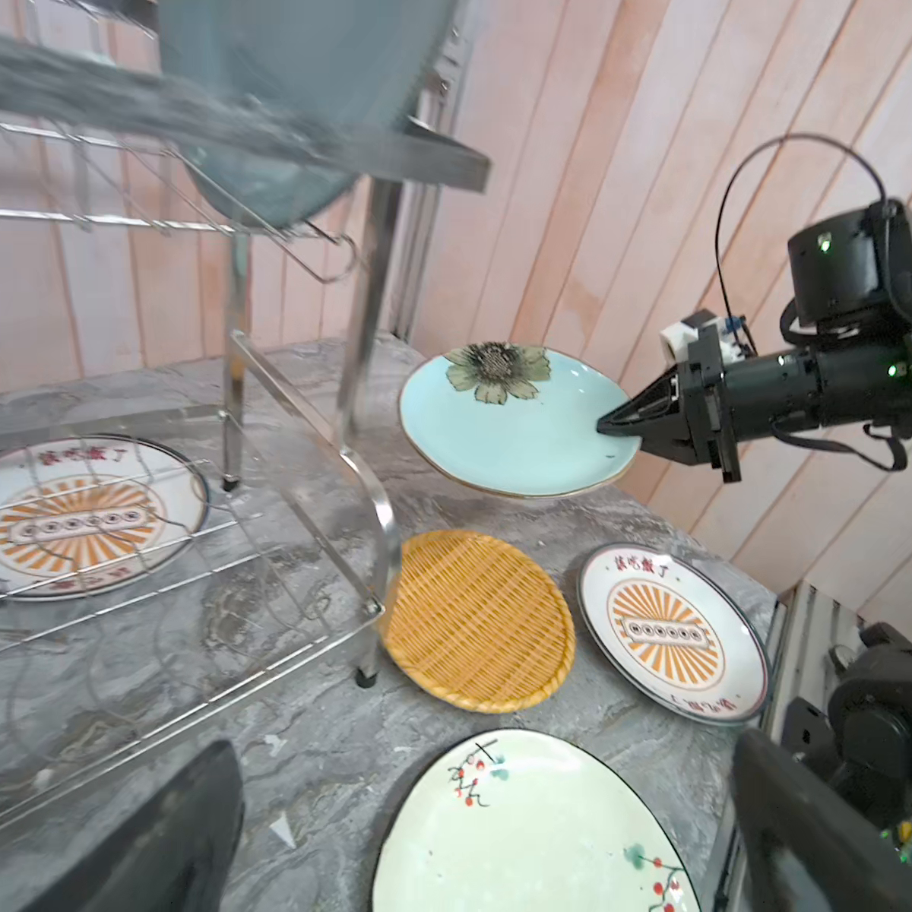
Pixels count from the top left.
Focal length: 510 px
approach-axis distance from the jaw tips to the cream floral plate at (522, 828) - 13.7 cm
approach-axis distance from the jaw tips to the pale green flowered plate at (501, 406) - 36.9 cm
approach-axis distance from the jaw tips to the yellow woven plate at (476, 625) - 28.1 cm
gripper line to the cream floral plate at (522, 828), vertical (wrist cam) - 25.5 cm down
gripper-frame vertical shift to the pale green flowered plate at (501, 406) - 7.0 cm down
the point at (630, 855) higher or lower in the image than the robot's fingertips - lower
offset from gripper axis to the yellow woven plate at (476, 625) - 0.2 cm to the left / 22.6 cm down
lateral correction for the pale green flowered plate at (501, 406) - 2.1 cm to the right
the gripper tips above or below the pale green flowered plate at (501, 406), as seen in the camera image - below
